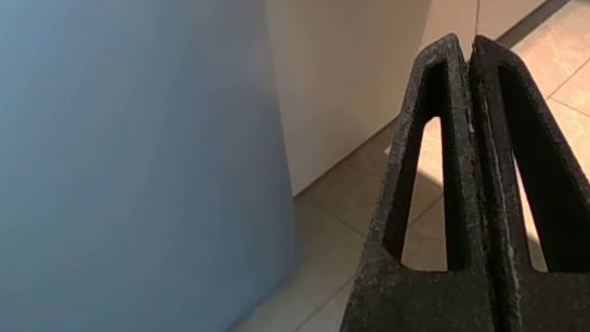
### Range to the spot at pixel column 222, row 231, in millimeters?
1069 mm

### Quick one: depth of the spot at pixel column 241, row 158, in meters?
1.015 m

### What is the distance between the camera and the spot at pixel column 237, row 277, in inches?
45.3 in

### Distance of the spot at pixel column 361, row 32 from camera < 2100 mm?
Yep

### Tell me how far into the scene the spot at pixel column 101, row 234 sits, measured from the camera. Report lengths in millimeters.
908 mm

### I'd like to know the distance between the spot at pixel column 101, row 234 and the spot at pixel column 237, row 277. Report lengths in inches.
11.7 in

